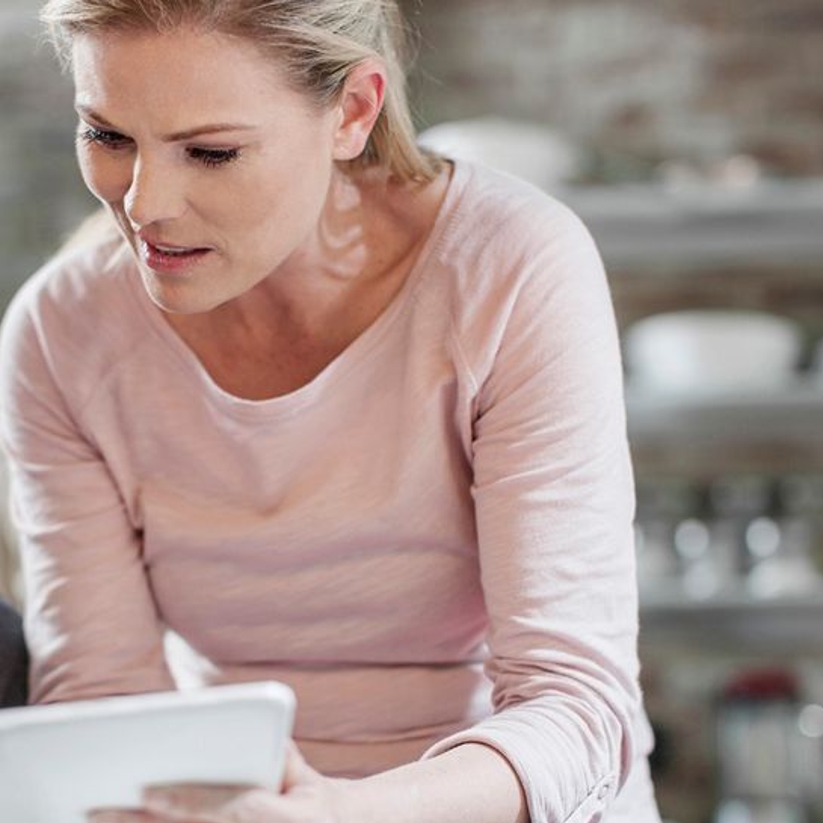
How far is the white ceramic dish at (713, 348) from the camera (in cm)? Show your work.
Endpoints: (625, 356), (801, 348)
Real size ≈ 35.7 cm
Size in the image = √((801 - 625)² + (356 - 348)²) = 176 px
Focal length ≈ 1810 px
Depth = focal length × real size / size in the image = 1810 × 35.7 / 176 = 367.1 cm
